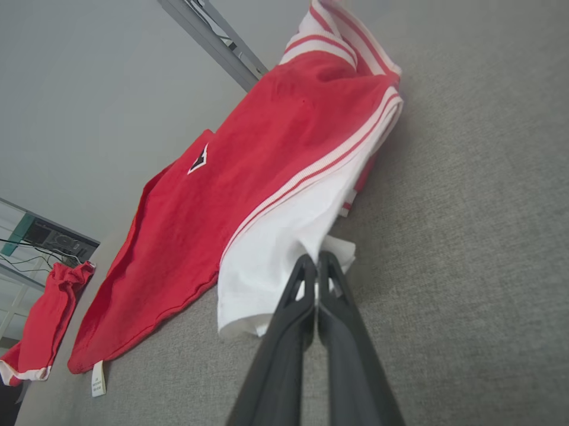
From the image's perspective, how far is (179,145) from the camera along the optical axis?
825 millimetres

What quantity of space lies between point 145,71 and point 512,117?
730mm

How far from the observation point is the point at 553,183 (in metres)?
0.10

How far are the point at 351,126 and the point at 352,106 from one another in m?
0.01

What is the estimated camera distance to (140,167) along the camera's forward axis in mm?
903

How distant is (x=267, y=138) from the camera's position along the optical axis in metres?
0.20

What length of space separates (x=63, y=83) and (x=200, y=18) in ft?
1.24

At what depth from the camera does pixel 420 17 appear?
233 millimetres

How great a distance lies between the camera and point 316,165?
0.547 feet

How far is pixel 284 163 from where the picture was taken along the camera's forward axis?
192 millimetres

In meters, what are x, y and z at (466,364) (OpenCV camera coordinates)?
(0.062, 0.052, 0.094)

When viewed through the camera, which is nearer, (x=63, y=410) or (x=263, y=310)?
(x=263, y=310)

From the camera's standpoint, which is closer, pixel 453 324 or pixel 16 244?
pixel 453 324

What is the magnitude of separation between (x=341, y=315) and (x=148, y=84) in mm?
768

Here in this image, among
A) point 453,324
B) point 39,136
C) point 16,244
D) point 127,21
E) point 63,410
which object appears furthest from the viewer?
point 16,244

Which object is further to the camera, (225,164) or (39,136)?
(39,136)

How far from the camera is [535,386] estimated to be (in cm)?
7.9

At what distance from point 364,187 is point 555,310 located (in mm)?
103

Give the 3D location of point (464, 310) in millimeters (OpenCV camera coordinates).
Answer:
(67, 37, 102)

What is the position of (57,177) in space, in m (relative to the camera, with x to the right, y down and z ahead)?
(-0.704, -0.112, 0.958)

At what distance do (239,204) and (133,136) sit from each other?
735 mm

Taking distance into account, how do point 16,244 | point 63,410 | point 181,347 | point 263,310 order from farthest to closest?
point 16,244
point 63,410
point 181,347
point 263,310

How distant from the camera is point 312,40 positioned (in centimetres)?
18.8
